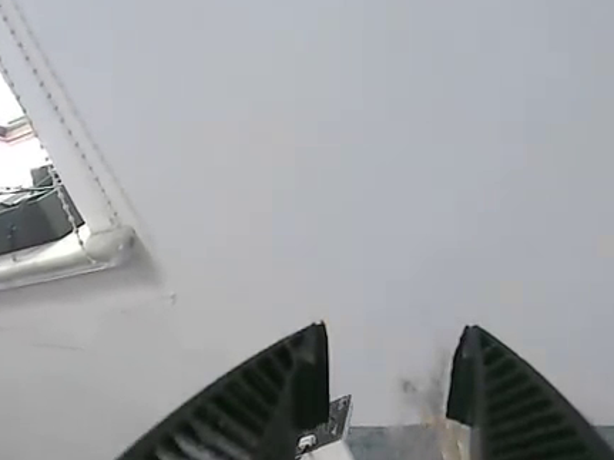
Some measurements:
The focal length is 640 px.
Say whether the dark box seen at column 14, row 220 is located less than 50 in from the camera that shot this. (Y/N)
Y.
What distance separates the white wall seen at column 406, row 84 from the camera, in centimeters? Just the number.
46.3
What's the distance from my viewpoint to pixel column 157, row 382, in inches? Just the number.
31.2
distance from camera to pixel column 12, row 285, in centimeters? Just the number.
76.9
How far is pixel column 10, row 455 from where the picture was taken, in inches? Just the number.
41.8
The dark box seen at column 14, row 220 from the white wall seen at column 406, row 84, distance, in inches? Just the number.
20.1
